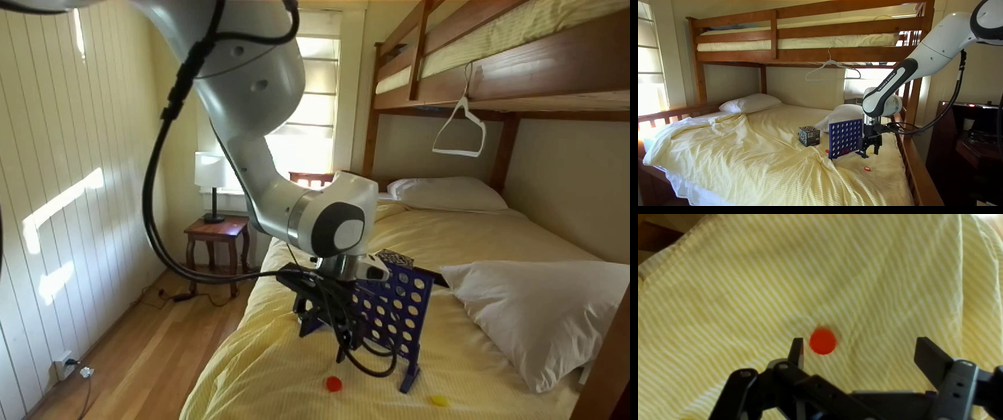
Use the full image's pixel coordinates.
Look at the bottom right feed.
For a two-finger grasp, how wide is the orange chip at (822, 342) in m? Answer in JSON.
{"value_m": 0.033}
For this image, determine the depth of the orange chip at (822, 342). Measure in m. Answer in JSON.
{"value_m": 0.252}
